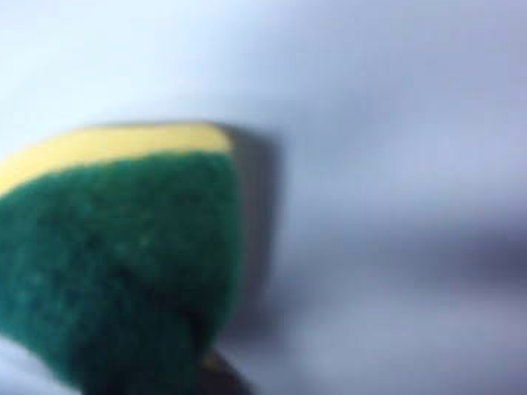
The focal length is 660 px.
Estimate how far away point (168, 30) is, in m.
0.123
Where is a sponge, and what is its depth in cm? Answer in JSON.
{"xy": [90, 251], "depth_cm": 11.9}
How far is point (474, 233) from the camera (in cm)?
13.1
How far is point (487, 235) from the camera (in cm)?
13.1
